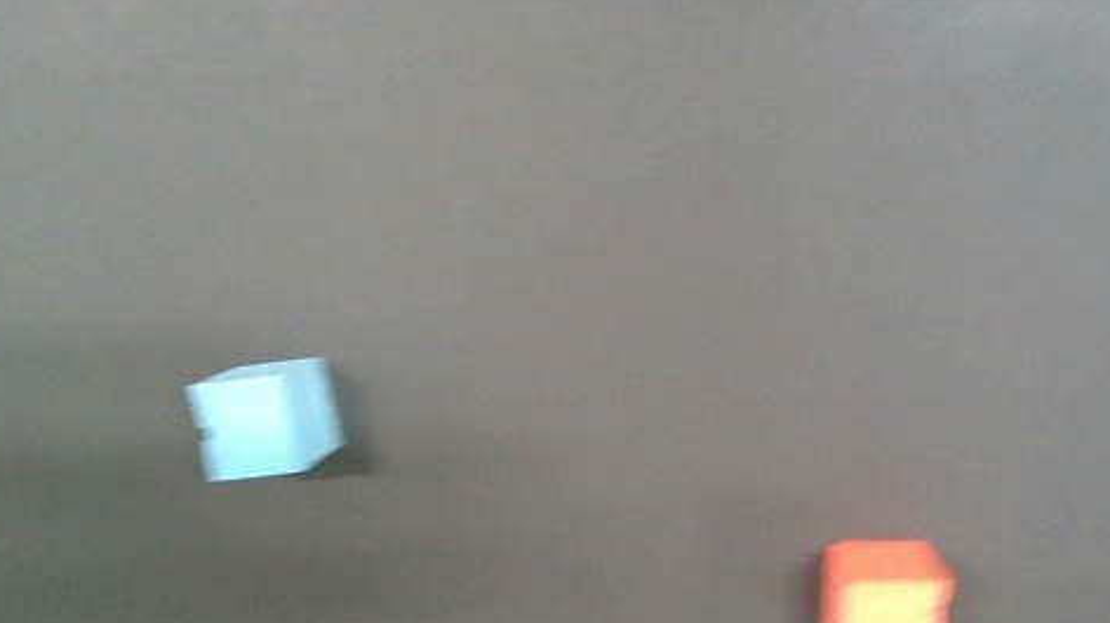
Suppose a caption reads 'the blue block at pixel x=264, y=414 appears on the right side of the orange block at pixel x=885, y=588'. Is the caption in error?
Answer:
Yes.
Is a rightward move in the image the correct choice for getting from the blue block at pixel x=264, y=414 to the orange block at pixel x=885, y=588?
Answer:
Yes.
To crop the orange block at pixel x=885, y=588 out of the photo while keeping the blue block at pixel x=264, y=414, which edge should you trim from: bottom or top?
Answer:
Bottom.
